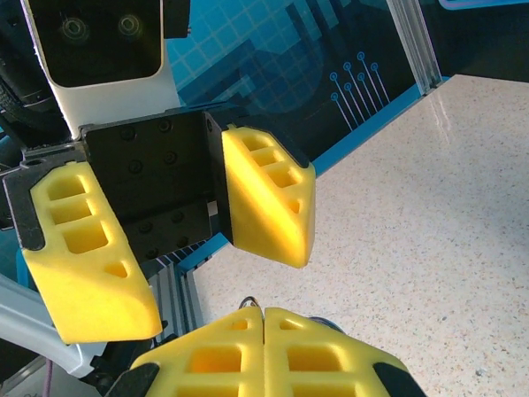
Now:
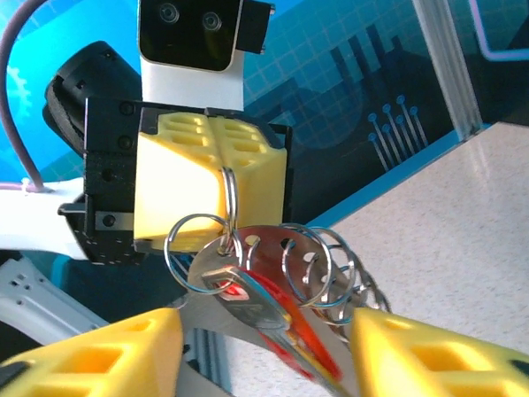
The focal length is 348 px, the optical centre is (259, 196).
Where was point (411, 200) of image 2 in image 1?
[376, 158]
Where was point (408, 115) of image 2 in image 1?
[368, 72]
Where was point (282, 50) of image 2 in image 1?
[235, 10]
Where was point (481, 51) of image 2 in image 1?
[438, 0]
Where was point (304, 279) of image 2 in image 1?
moved
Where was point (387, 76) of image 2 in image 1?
[346, 32]
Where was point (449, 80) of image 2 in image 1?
[408, 32]
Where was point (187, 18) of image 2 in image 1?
moved
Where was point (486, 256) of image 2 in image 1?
[446, 208]
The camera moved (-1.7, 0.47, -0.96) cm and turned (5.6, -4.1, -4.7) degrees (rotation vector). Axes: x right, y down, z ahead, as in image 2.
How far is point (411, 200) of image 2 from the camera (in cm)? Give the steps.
In image 1: (376, 158)
Lens distortion: small
Without the rotation = (376, 158) rotated by (-5.6, 4.1, 4.7) degrees = (405, 203)
Shift in x = 405 − 411 = -6 px, too small to triangulate
Depth ≈ 66.8 cm
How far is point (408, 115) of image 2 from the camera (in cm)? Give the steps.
In image 1: (368, 72)
Lens distortion: small
Without the rotation = (368, 72) rotated by (-5.6, 4.1, 4.7) degrees = (401, 117)
Shift in x = 401 − 408 = -7 px, too small to triangulate
Depth ≈ 77.5 cm
